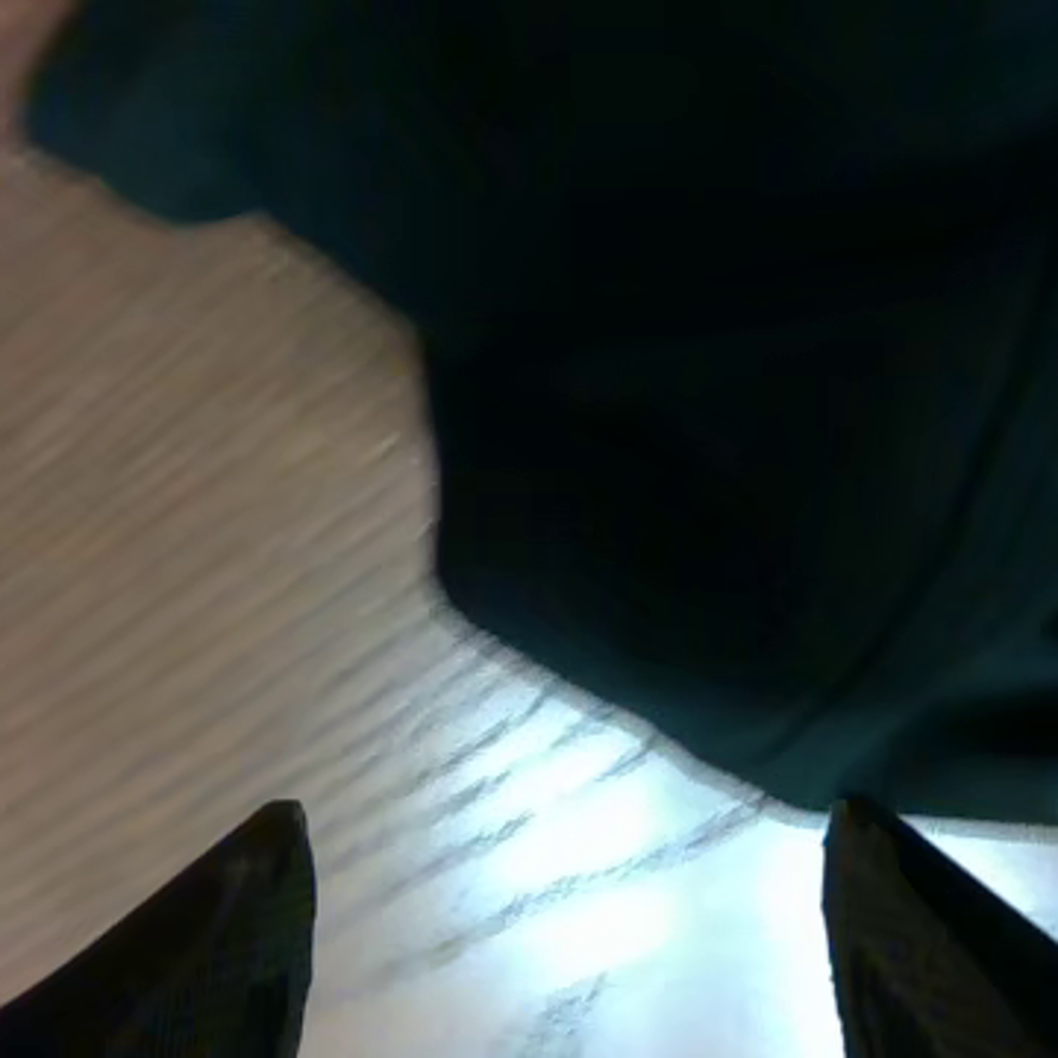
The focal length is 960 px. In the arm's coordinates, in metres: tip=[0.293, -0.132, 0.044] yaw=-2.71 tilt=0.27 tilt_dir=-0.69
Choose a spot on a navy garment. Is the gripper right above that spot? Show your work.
Navy garment: at (959, 312)
Where the gripper would land: (592, 732)
Gap right in the picture ~ 0.046 m
Gap up in the picture ~ 0.056 m
Picture right, in the arm's axes = (cos(yaw), sin(yaw)) = (cos(-2.71), sin(-2.71)) = (-0.908, -0.418)
Picture up, in the arm's axes = (-sin(yaw), cos(yaw)) = (0.418, -0.908)
Move = gap right * picture right + gap up * picture up = 0.046 * (-0.908, -0.418) + 0.056 * (0.418, -0.908) = (-0.018, -0.070) m
Goal = tip + move = (0.293, -0.132) + (-0.018, -0.070) = (0.275, -0.202) m
Length of the move = sqrt((-0.018)**2 + (-0.070)**2) = 0.072 m
Lined up (within 0.02 m)? 0.072 >= 0.02, so no
